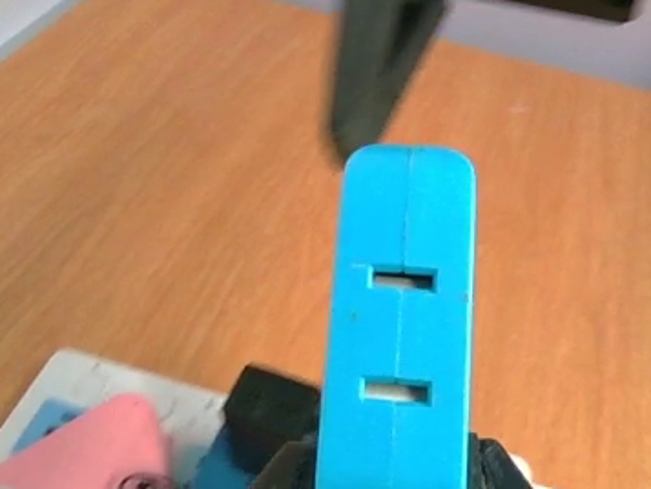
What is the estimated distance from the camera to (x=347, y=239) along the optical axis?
8.4 centimetres

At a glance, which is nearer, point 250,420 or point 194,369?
point 250,420

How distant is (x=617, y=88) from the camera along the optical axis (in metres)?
0.69

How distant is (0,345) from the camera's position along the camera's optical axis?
0.46 meters

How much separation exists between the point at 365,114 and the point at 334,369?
0.07 metres

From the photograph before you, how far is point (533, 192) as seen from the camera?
0.58 m

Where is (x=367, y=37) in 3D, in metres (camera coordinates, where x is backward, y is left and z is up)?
(-0.137, -0.008, 0.040)

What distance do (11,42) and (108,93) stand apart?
0.15 m

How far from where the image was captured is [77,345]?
1.517 ft

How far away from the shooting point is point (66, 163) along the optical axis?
0.58 meters

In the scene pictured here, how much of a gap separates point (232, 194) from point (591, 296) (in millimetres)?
282

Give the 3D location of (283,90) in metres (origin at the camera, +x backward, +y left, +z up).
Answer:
(-0.664, 0.038, 0.143)

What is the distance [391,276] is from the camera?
0.08m

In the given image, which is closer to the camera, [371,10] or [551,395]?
[371,10]

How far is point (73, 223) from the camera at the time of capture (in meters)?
0.54

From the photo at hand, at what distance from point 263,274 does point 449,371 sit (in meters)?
0.43

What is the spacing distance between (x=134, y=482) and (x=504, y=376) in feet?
0.78

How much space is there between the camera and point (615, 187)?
0.59 m

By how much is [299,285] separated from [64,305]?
0.508 ft

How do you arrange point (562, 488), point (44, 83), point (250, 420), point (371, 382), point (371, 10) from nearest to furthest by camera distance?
point (371, 382)
point (371, 10)
point (250, 420)
point (562, 488)
point (44, 83)

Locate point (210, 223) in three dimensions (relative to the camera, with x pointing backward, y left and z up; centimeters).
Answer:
(-54.1, 8.4, 1.6)

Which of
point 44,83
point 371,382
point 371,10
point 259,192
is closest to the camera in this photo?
point 371,382

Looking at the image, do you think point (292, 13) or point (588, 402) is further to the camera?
point (292, 13)
